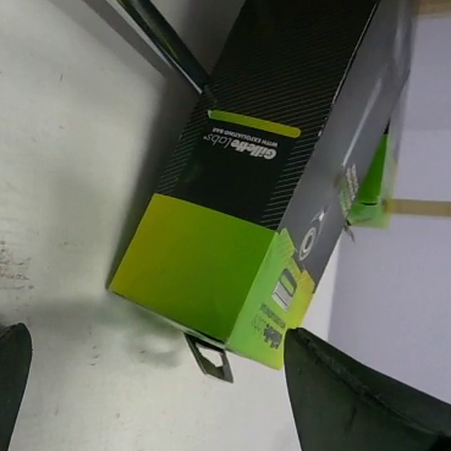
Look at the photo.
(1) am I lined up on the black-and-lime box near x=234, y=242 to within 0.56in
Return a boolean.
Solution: false
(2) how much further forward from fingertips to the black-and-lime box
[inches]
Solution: 1.6
